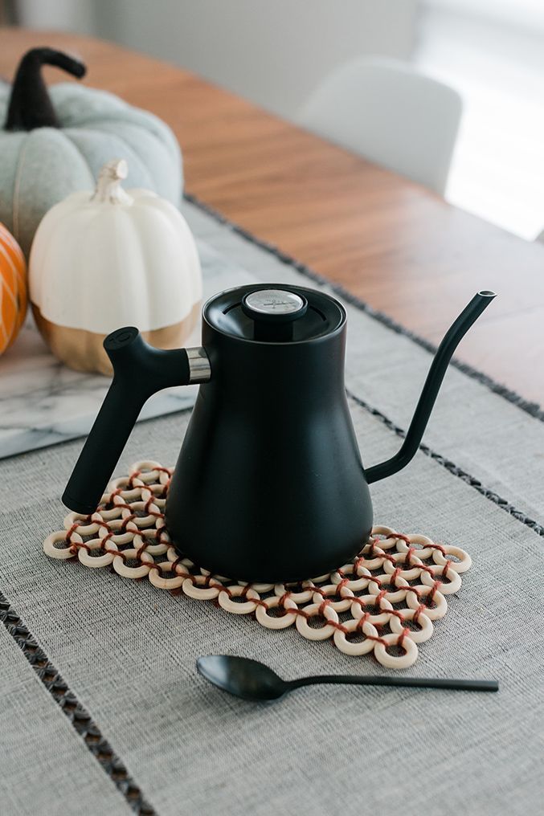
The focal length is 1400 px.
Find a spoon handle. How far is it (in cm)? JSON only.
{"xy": [398, 682], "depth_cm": 84.5}
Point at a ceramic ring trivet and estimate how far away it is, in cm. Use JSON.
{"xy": [276, 605], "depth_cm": 89.6}
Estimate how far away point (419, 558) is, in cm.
94.5
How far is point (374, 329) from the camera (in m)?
1.314
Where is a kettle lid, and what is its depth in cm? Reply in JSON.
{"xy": [275, 312], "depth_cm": 83.4}
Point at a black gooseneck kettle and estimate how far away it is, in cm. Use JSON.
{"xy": [259, 434], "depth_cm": 85.9}
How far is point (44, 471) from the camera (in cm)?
105.4
